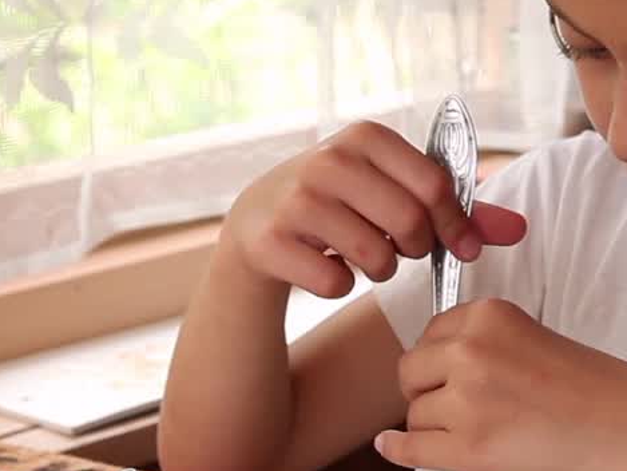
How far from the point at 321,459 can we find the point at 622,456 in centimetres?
41

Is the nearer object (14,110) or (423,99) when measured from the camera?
(14,110)

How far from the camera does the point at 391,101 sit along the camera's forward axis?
78.9 inches

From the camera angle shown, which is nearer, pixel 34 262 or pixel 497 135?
pixel 34 262

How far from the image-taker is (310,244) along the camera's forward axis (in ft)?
3.71

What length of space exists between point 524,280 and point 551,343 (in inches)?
16.2

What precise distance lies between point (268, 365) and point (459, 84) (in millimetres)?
895

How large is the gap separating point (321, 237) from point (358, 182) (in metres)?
0.05

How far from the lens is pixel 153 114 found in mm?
1779

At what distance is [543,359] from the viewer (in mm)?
945

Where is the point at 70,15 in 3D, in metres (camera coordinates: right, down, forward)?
(-0.22, -0.20, 1.65)

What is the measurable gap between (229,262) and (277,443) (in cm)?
13

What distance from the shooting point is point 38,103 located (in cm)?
165

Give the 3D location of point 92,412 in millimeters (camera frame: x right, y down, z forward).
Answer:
(-188, 151, 1548)

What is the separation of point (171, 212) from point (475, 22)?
0.46m

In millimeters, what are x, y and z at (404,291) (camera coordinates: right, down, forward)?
(65, 40, 1293)

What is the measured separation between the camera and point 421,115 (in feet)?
6.57

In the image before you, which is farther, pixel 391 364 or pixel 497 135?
pixel 497 135

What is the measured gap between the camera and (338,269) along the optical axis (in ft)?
3.67

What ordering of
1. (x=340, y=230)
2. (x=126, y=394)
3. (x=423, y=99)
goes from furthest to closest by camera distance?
(x=423, y=99), (x=126, y=394), (x=340, y=230)

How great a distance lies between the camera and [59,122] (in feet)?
5.47

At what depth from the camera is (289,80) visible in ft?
6.26

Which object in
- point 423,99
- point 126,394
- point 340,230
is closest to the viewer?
point 340,230
